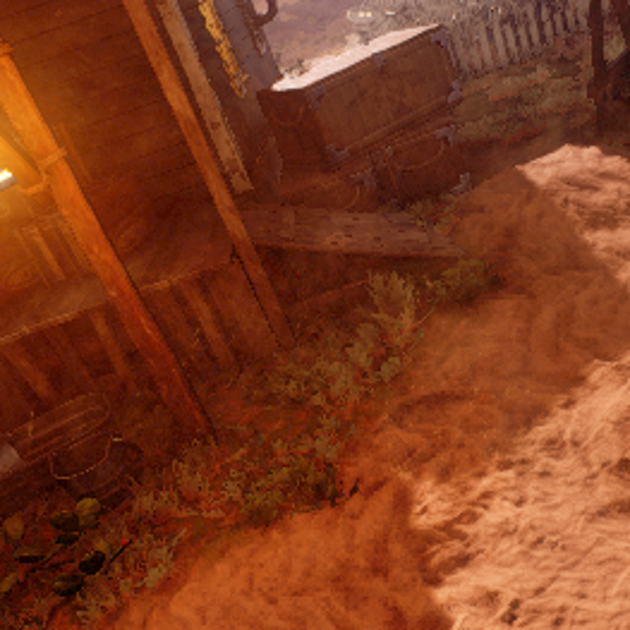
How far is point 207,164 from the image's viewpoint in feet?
19.5

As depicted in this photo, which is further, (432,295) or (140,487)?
(432,295)

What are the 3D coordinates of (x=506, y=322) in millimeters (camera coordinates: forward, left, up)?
(5679, -1476, -54)

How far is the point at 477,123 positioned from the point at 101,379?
711 cm

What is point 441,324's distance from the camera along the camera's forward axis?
6015mm

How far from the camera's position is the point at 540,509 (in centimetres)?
390

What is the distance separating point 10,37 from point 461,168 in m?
4.60

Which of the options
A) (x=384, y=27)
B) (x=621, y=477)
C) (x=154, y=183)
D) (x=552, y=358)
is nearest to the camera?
(x=621, y=477)

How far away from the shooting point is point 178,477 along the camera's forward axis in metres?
5.55

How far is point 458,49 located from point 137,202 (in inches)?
325

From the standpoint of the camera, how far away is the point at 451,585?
3.71 meters

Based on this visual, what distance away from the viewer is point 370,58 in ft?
26.7

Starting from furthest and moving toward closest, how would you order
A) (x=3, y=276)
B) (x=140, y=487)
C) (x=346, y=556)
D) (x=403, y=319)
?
(x=3, y=276), (x=403, y=319), (x=140, y=487), (x=346, y=556)

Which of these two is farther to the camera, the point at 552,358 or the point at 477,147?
the point at 477,147

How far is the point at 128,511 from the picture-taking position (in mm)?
5437

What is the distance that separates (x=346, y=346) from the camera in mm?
6341

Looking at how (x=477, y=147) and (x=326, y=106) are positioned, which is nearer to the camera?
(x=326, y=106)

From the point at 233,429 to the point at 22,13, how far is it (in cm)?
433

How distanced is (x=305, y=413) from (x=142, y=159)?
136 inches

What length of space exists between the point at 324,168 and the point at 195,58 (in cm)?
167

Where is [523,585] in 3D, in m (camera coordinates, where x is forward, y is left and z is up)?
(3.50, -1.00, -1.28)

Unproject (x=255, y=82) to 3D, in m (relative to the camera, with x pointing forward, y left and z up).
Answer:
(11.12, 0.77, 3.28)

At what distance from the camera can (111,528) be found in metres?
5.18
